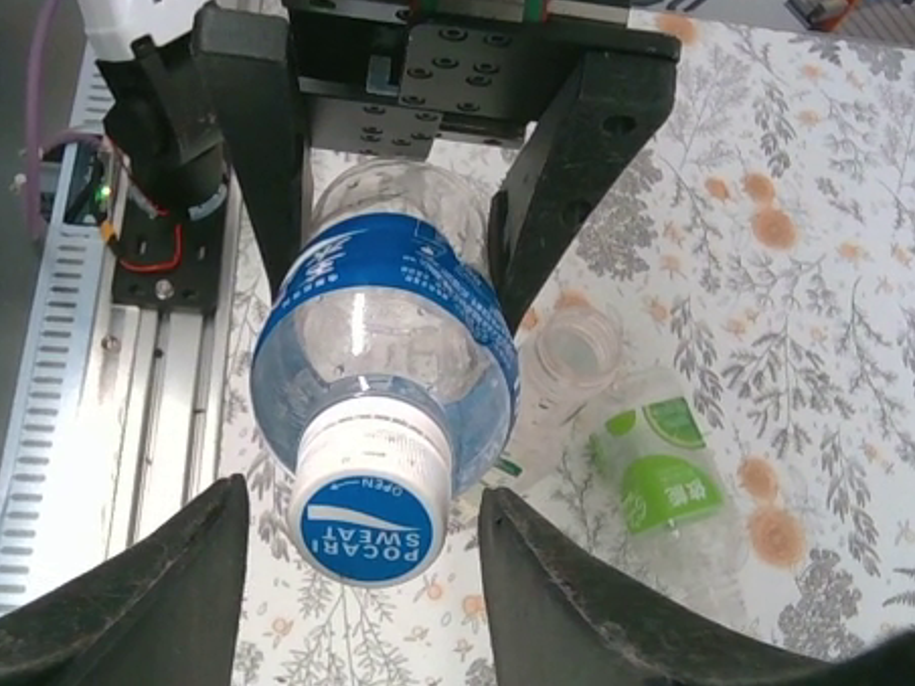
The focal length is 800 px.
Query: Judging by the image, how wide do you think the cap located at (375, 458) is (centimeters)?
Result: 2.8 cm
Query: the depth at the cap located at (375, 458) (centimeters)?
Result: 14.0 cm
